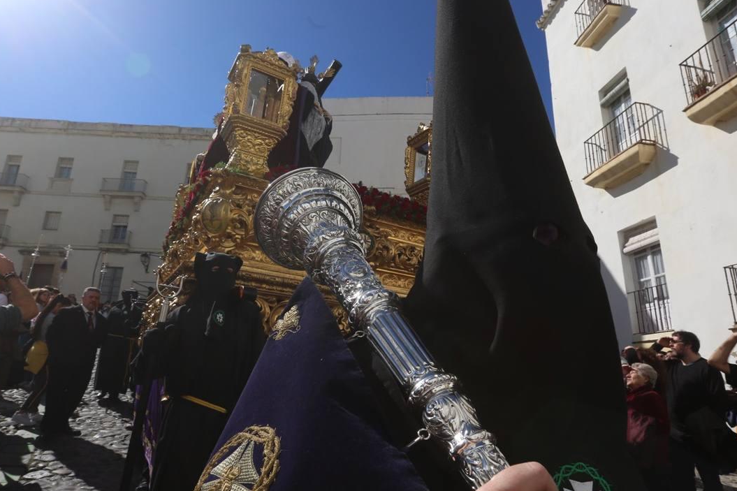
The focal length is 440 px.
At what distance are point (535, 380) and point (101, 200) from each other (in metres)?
31.0

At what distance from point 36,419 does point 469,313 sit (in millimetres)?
7431

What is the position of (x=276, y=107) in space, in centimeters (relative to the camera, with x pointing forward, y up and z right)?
(482, 148, -99)

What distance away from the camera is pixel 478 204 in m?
0.92

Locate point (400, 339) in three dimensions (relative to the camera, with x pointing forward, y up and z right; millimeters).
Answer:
(814, -175, 59)

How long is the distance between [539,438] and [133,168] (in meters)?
31.1

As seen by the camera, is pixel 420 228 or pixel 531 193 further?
pixel 420 228

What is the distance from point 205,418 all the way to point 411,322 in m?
2.23

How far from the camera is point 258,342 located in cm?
293

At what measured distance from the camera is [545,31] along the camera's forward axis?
542 inches

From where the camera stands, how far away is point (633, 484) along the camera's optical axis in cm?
76

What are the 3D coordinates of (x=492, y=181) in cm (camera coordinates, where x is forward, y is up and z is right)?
(93, 13, 26)

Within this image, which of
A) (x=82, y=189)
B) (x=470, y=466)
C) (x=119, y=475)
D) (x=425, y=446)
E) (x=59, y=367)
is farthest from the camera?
(x=82, y=189)

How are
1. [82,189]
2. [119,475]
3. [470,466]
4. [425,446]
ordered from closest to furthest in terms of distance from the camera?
[470,466]
[425,446]
[119,475]
[82,189]

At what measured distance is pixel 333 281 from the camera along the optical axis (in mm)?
967

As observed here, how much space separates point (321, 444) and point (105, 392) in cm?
984

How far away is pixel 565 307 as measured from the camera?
0.85m

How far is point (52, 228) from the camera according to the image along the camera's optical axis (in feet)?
86.0

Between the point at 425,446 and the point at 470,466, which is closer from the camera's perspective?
the point at 470,466

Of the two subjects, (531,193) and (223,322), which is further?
(223,322)

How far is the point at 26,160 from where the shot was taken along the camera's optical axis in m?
27.3

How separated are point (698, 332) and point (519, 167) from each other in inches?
360

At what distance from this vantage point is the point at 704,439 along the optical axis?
4.08 metres
